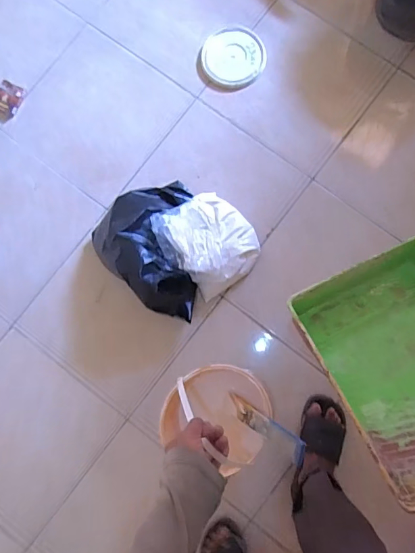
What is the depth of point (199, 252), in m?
0.98
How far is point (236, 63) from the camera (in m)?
1.12
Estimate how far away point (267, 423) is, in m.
0.64
